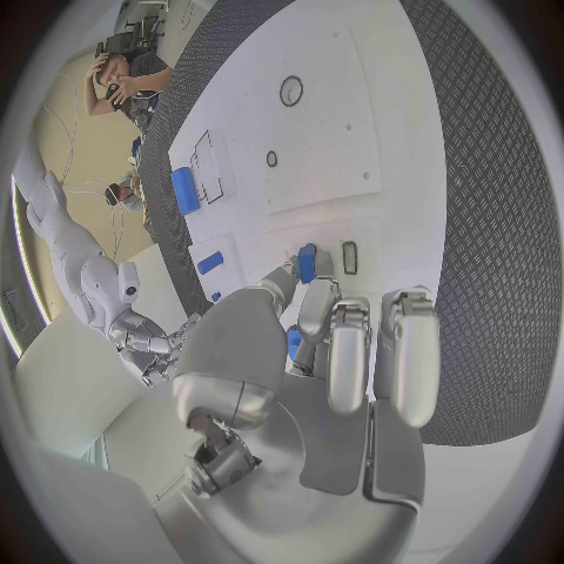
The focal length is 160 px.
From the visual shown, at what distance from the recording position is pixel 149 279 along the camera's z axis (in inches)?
38.43

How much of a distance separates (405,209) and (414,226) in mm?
11

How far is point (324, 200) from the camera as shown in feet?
0.39

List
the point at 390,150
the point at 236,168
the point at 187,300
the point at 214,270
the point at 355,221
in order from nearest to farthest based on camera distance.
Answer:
the point at 390,150, the point at 355,221, the point at 236,168, the point at 214,270, the point at 187,300

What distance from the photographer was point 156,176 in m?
0.31

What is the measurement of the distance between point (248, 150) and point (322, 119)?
80 millimetres

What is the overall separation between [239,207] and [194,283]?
11.37 inches

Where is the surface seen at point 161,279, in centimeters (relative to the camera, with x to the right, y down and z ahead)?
(-97.7, -2.7, 105.4)

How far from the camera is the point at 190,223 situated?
10.48 inches

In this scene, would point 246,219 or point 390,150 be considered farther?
point 246,219

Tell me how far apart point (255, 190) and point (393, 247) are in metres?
0.14

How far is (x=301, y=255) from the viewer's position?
0.13m

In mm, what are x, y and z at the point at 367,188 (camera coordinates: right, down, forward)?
(58, -53, 97)

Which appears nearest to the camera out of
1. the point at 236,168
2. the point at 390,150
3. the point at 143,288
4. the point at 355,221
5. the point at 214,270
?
the point at 390,150

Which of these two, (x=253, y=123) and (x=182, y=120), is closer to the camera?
(x=253, y=123)

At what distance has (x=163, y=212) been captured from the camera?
1.146ft

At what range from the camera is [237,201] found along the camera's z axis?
17.5 centimetres

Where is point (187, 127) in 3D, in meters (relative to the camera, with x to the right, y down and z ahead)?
(-0.151, -0.194, 0.177)

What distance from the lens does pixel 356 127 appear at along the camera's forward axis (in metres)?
0.08

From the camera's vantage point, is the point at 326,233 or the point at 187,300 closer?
the point at 326,233

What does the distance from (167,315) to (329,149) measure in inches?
57.76

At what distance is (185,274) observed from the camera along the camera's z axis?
1.339 ft

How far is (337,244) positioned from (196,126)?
23.1cm
